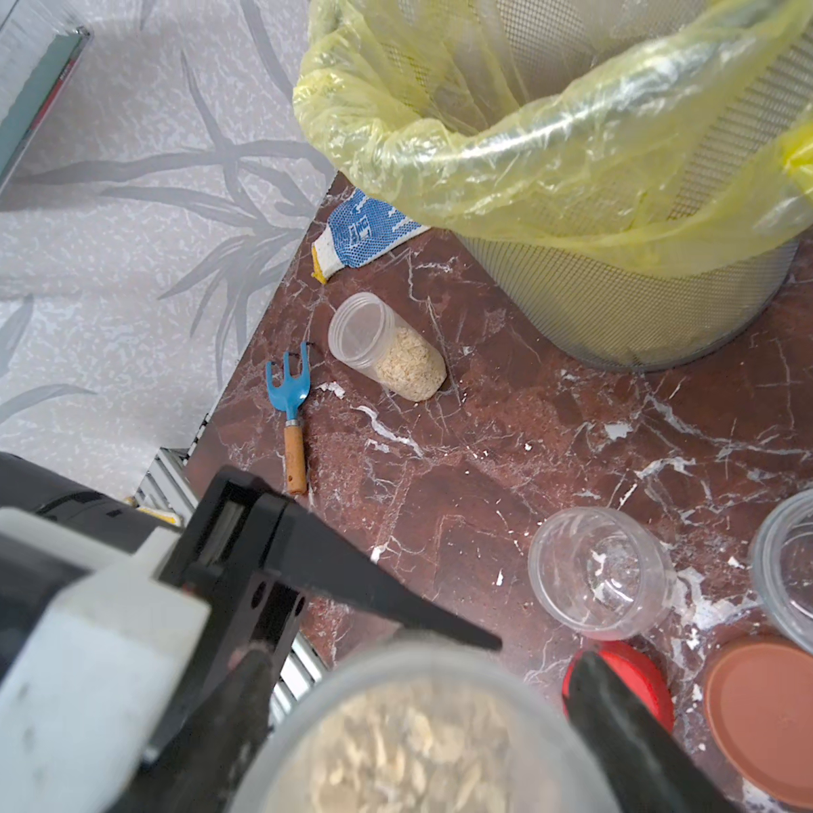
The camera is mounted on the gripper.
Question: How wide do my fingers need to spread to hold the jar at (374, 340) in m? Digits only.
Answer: 0.059

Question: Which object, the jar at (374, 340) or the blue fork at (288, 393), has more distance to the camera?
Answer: blue fork

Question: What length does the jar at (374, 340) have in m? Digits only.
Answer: 0.126

